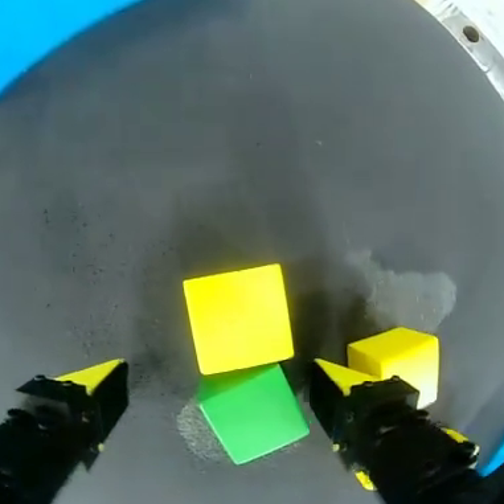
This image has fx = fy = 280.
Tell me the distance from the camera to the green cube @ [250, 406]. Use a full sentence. The green cube @ [250, 406] sits 7.8 centimetres from the camera.
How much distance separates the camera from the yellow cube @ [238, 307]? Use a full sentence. The photo places the yellow cube @ [238, 307] at a depth of 7.9 centimetres.
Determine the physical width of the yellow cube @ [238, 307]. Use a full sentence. The breadth of the yellow cube @ [238, 307] is about 2.8 centimetres.
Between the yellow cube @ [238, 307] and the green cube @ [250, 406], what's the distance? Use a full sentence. The 3D distance between the yellow cube @ [238, 307] and the green cube @ [250, 406] comes to 3.2 centimetres.
